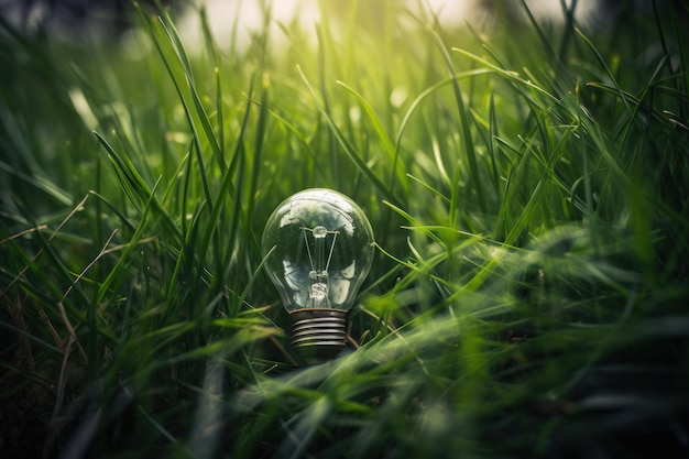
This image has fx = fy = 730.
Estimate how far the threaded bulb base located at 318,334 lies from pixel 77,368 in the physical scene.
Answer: ~12.2 centimeters.
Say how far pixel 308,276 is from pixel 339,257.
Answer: ~1.9 centimeters.
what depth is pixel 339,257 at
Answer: ~38.5 centimeters.
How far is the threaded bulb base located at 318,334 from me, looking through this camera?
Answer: ~36.2 centimeters.
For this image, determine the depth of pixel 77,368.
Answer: ~36.5 centimeters.
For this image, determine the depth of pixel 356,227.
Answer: ~38.6 centimeters.
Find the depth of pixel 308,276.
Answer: ~38.5 centimeters.
